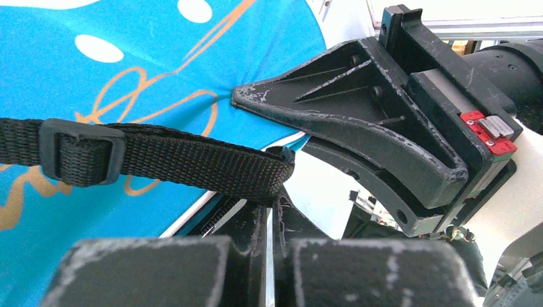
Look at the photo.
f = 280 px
Between the surface at <246, 105> and the surface at <18, 247>, the one that comes first in depth is the surface at <18, 247>.
Straight-line distance, the surface at <303, 163> to the surface at <18, 247>: 18.7 inches.
The segment joining the surface at <355, 52> and the surface at <257, 146> has a length of 3.2 inches.
The distance from the camera to the surface at <257, 146> comes out to 5.6 inches.
The surface at <379, 188> sits 5.5 inches from the camera.
